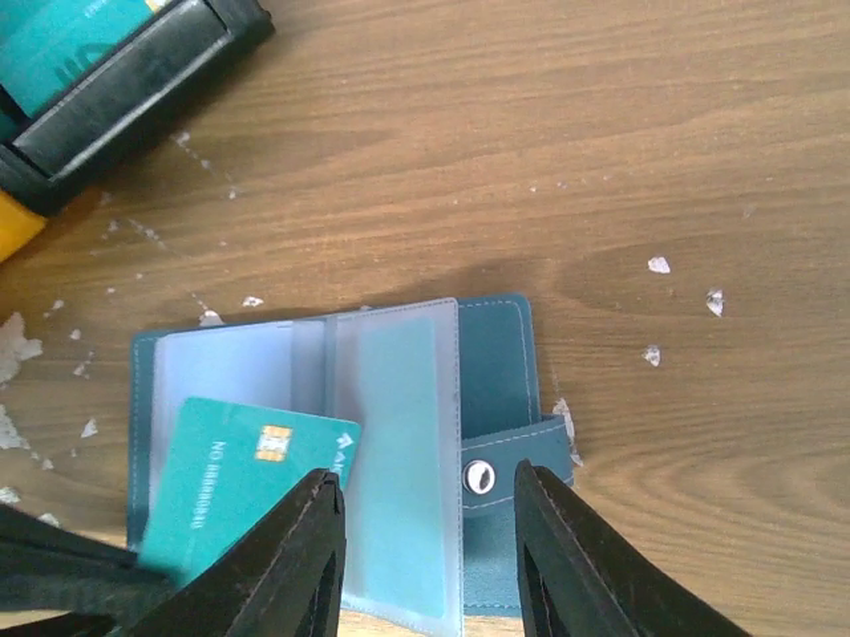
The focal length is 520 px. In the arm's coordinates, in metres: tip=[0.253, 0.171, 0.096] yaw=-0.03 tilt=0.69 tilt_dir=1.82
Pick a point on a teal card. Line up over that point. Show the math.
Teal card: pixel (237, 457)
Spot straight below the gripper: (471, 473)
Error right in the image ≈ -0.067 m
Error up in the image ≈ 0.005 m
Image right, in the arm's axes = (cos(yaw), sin(yaw)) = (cos(-0.03), sin(-0.03)) = (1.000, -0.030)
Image up, in the arm's axes = (-sin(yaw), cos(yaw)) = (0.030, 1.000)
Move = error right × image right + error up × image up = -0.067 × (1.000, -0.030) + 0.005 × (0.030, 1.000) = (-0.067, 0.007) m
New position = tip + move = (0.253, 0.171) + (-0.067, 0.007) = (0.186, 0.178) m
Distance to move = √((-0.067)² + 0.007²) = 0.067 m
Lined up before the move (within 0.02 m)? 0.067 ≥ 0.02, so no
